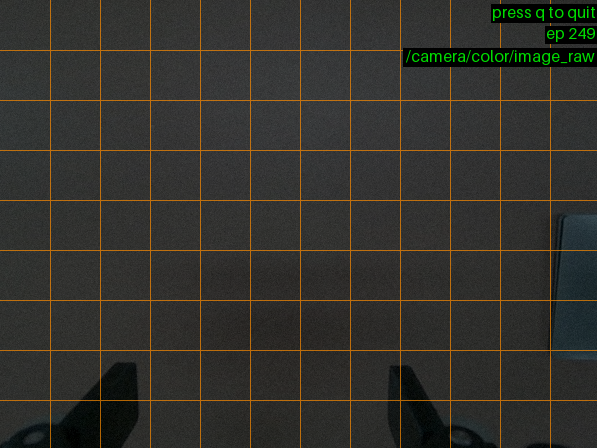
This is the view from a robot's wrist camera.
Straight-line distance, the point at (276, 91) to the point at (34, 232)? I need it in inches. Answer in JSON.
{"value_in": 17}
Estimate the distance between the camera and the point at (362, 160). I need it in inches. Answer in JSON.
{"value_in": 24}
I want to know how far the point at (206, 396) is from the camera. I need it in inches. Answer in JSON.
{"value_in": 26}
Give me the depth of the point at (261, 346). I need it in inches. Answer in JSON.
{"value_in": 25}
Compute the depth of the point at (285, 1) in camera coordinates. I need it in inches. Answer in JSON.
{"value_in": 23}
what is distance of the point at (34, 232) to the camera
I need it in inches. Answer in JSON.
{"value_in": 25}
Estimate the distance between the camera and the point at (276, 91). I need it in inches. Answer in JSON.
{"value_in": 23}
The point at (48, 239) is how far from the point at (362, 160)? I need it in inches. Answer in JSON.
{"value_in": 19}
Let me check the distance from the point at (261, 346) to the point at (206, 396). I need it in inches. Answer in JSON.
{"value_in": 5}
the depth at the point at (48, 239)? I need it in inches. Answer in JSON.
{"value_in": 25}
